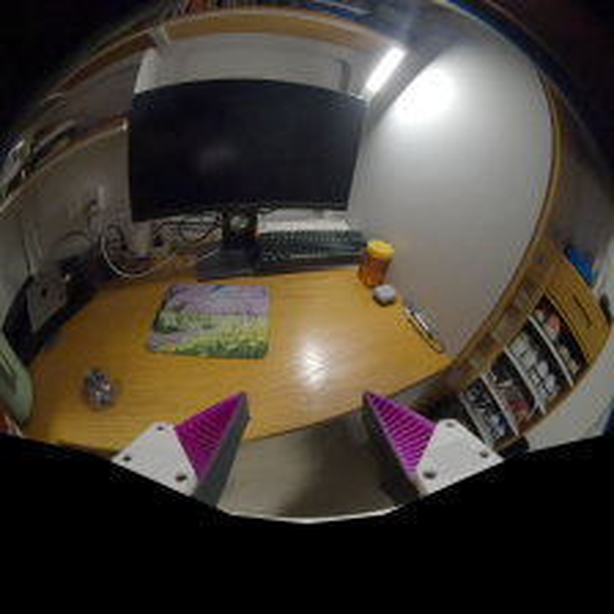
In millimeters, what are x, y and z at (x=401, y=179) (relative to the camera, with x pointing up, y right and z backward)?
(347, 258, -556)

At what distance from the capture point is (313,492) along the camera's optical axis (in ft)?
2.926

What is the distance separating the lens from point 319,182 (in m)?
0.537

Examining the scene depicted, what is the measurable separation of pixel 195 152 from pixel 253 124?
0.443ft

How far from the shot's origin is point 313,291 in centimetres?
62.3

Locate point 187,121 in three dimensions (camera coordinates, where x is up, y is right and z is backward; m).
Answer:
(0.379, -0.246, -0.329)

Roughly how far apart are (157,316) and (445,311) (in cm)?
68.4

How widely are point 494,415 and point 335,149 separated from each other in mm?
1417

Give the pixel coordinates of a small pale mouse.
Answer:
[387,294]

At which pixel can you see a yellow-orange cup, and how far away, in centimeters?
[379,261], 62.7 centimeters

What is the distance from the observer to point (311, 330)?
0.526 m

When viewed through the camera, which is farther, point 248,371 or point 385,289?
point 385,289

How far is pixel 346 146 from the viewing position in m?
0.491

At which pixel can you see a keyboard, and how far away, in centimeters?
(297, 248), 66.2 centimeters

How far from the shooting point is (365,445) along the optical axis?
1.111 meters

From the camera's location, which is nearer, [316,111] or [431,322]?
[316,111]

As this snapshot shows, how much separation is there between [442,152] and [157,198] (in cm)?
66.3

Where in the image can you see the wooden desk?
(316, 352)

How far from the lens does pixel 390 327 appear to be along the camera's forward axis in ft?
1.886

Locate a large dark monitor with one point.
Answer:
(242, 143)

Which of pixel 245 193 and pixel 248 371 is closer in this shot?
pixel 248 371

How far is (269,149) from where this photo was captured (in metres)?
0.443
